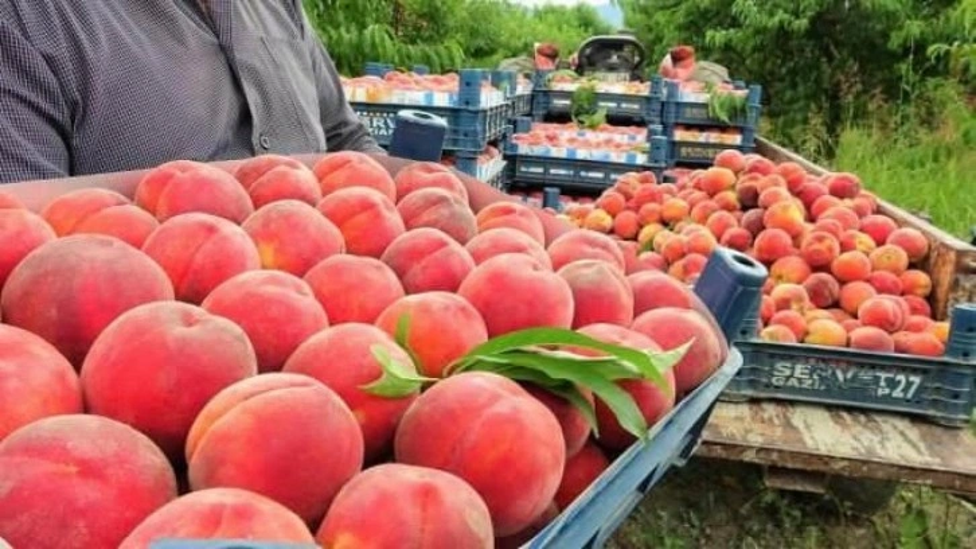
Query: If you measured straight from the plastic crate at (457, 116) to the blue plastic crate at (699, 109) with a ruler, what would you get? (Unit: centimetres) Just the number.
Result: 98.3
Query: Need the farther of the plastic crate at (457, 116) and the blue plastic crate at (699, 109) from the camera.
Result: blue plastic crate
